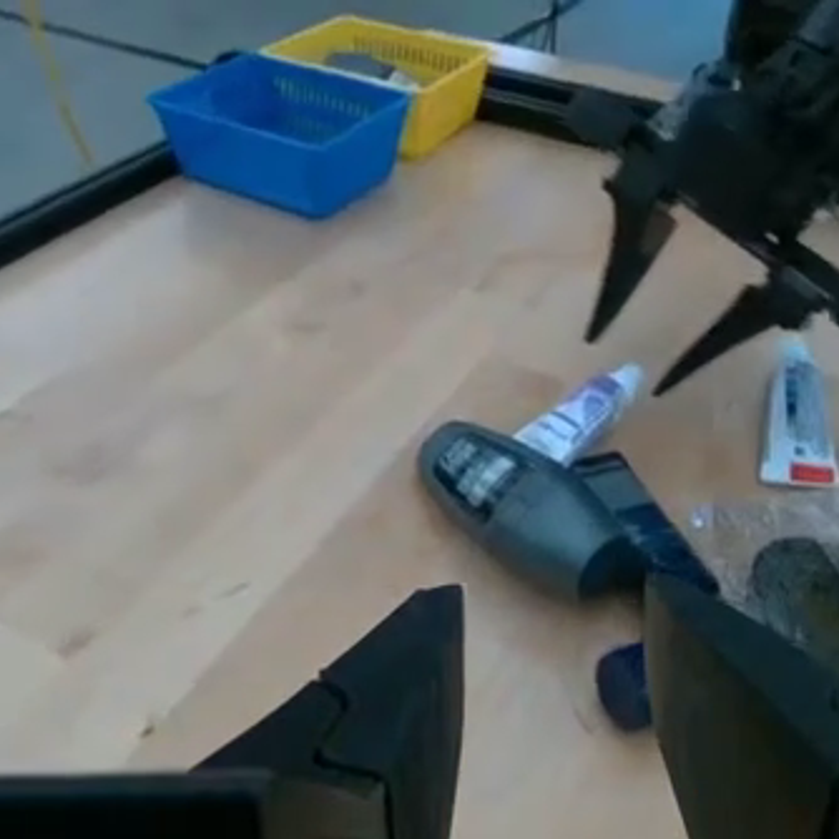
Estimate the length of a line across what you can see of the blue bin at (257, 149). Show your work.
Actual size ~ 16.6 cm
Edge pixels: (148, 101), (392, 162)
Size in pixels = sqrt((392 - 148)**2 + (162 - 101)**2) = 252 px
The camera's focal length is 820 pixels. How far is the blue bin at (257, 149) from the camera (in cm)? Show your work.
Depth = focal length * actual size / size in pixels = 820 * 16.6 / 252 = 54.0 cm
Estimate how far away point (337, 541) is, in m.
0.35
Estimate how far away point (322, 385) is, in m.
0.42
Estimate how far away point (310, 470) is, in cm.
37.9
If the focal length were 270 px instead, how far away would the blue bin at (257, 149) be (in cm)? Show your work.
Depth = focal length * actual size / size in pixels = 270 * 16.6 / 252 = 17.8 cm
